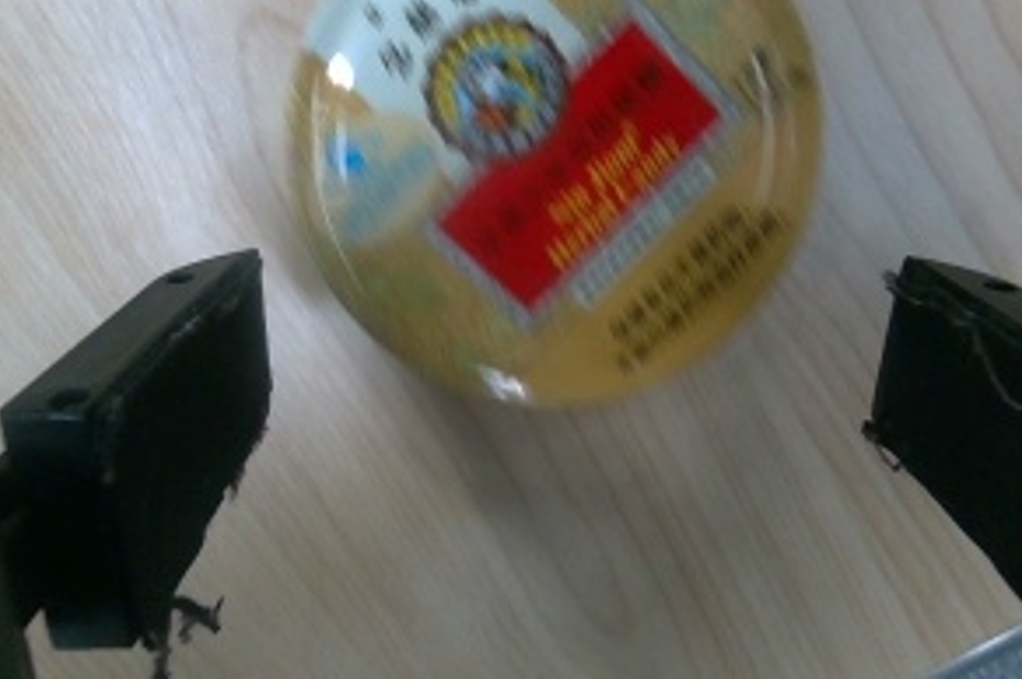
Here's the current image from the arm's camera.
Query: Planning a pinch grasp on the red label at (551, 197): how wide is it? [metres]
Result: 0.014
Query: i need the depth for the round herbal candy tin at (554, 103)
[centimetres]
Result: 9.7
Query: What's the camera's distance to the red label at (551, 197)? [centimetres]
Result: 10.0
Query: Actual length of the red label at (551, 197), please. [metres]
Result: 0.036
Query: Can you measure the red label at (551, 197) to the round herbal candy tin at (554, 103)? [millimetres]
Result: 12
